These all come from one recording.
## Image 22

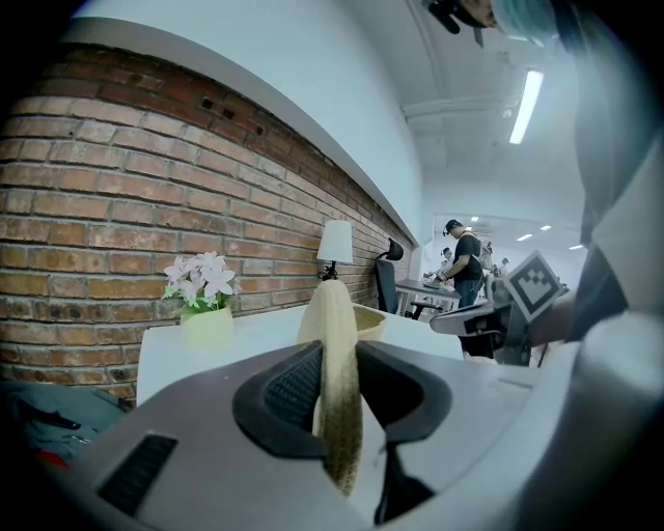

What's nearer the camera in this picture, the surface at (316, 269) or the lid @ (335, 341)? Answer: The lid @ (335, 341)
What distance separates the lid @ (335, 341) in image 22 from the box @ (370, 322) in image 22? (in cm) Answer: 36.9 cm
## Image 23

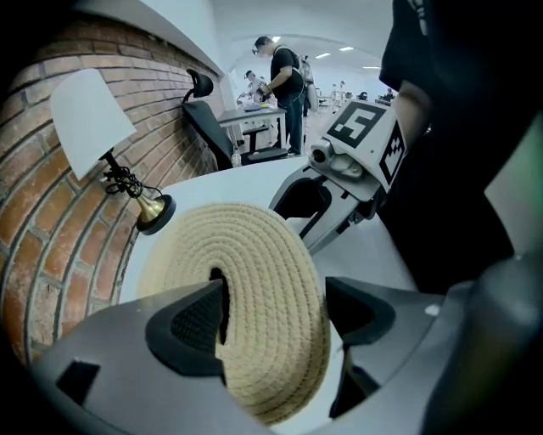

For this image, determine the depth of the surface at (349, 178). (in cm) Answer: 12.2 cm
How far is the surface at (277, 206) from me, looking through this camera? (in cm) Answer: 18.3 cm
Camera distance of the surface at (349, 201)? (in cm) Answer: 11.8 cm
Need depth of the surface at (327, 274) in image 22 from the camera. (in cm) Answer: 71.0 cm
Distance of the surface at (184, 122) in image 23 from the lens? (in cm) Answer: 58.8 cm
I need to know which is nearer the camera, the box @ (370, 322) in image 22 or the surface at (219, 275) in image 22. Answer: The surface at (219, 275) in image 22
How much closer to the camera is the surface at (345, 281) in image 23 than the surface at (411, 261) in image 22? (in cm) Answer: 286.4 cm
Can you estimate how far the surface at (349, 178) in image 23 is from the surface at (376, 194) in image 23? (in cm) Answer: 3.3 cm
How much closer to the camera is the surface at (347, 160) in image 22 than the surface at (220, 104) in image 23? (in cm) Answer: 90.9 cm
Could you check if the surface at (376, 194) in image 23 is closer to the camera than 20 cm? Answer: Yes
